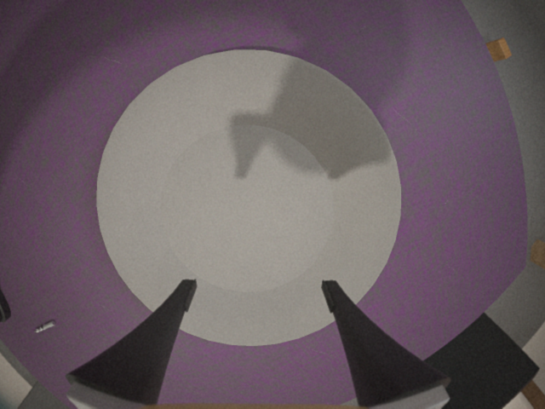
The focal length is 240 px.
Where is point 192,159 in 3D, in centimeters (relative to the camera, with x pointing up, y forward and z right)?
(3.2, 16.5, -5.7)

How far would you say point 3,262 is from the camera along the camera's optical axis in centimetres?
17.9

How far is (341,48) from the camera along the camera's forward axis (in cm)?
15.3

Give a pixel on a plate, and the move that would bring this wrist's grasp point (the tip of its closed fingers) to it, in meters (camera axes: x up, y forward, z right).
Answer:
[249,194], offset (0.044, 0.068, -0.011)

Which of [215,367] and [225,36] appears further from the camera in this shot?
[215,367]

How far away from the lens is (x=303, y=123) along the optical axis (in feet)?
0.522

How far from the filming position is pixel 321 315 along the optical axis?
189 mm

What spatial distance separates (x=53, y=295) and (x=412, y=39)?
1.533 ft

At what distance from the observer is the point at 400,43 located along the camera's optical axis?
0.153m

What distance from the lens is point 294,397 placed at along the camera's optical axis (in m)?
0.248

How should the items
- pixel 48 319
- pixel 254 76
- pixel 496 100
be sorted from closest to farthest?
pixel 254 76, pixel 496 100, pixel 48 319

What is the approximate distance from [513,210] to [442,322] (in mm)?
170

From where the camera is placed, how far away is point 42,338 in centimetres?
21.5

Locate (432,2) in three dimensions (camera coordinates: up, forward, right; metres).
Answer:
(0.193, 0.141, 0.160)

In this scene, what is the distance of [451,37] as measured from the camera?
150 millimetres

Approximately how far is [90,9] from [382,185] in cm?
29.7

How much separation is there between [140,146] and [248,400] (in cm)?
32.2

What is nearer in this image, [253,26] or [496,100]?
[253,26]
